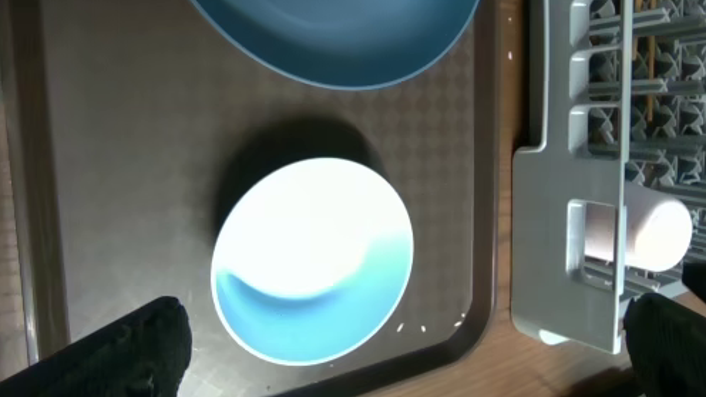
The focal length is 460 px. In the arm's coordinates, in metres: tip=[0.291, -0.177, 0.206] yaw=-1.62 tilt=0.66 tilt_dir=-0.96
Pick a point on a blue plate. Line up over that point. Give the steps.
Blue plate: pixel (346, 32)
Where the gripper would land: (215, 190)
Error right in the image ≈ 0.081 m
Error up in the image ≈ 0.100 m
Image right, in the arm's axes = (cos(yaw), sin(yaw)) = (cos(-1.62), sin(-1.62)) = (-0.049, -0.999)
Image up, in the arm's axes = (-sin(yaw), cos(yaw)) = (0.999, -0.049)
Move = error right * image right + error up * image up = 0.081 * (-0.049, -0.999) + 0.100 * (0.999, -0.049) = (0.096, -0.086) m
Target = tip + move = (0.291, -0.177) + (0.096, -0.086) = (0.387, -0.263) m
Distance to move = sqrt(0.096^2 + (-0.086)^2) = 0.129 m
Lined up to begin with (within 0.02 m)? 0.129 >= 0.02, so no
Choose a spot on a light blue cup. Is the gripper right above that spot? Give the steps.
Light blue cup: pixel (313, 248)
Where the gripper would land: (215, 190)
Error right in the image ≈ 0.059 m
Error up in the image ≈ -0.041 m
Image right, in the arm's axes = (cos(yaw), sin(yaw)) = (cos(-1.62), sin(-1.62)) = (-0.049, -0.999)
Image up, in the arm's axes = (-sin(yaw), cos(yaw)) = (0.999, -0.049)
Move = error right * image right + error up * image up = 0.059 * (-0.049, -0.999) + (-0.041) * (0.999, -0.049) = (-0.044, -0.057) m
Target = tip + move = (0.291, -0.177) + (-0.044, -0.057) = (0.247, -0.234) m
Distance to move = sqrt((-0.044)^2 + (-0.057)^2) = 0.072 m
Lined up (within 0.02 m)? 0.072 >= 0.02, so no
